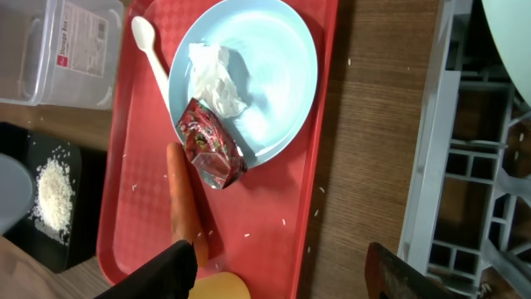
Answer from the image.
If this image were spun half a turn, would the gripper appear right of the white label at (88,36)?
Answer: No
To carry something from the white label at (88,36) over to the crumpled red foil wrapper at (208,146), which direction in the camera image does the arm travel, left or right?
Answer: Right
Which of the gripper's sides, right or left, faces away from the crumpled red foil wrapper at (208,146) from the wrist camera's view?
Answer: Right
